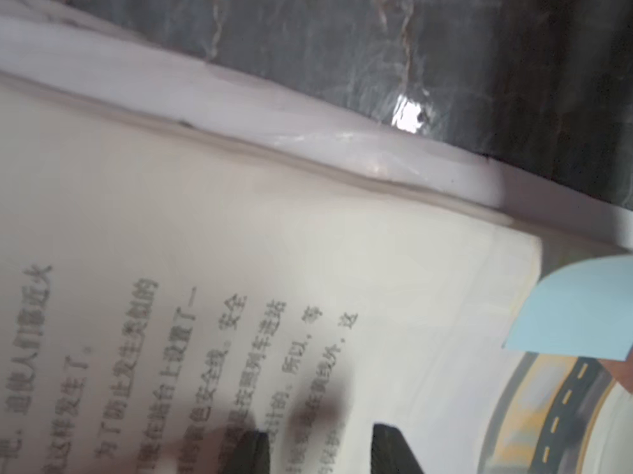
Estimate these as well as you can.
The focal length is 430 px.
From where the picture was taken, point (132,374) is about 8.9 centimeters away.
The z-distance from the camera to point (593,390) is 14.0 centimeters.
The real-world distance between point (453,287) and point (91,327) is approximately 8.1 centimeters.
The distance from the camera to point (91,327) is 8.4 centimeters.
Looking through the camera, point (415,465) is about 8.3 centimeters away.
